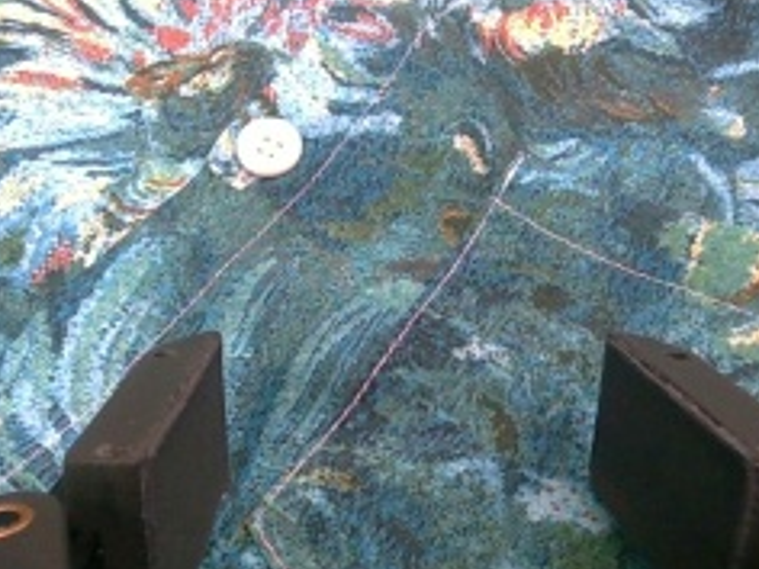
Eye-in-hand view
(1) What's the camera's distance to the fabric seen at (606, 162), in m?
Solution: About 0.136 metres.
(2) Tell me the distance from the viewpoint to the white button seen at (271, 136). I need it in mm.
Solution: I'd estimate 137 millimetres.
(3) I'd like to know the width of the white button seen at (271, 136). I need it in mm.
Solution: Close to 13 millimetres.
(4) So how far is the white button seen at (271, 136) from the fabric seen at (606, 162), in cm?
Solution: I'd say 6.5 centimetres.
